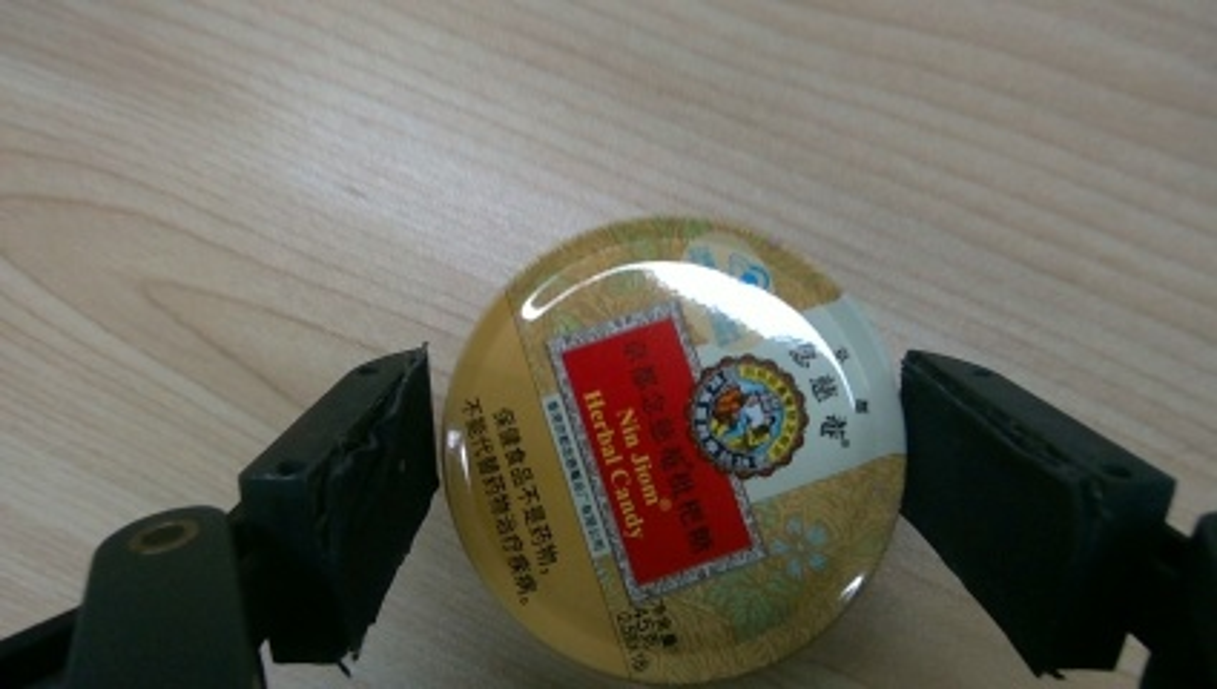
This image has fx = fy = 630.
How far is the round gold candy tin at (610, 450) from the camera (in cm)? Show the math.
True size: about 5.7 cm
Opposite edges: (446, 450), (902, 450)
Size in pixels = 902 - 446 = 456 px
Depth = focal length * true size / size in pixels = 630 * 5.7 / 456 = 7.9 cm
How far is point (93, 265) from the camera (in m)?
0.12
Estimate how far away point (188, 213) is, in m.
0.12
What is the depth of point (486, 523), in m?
0.08
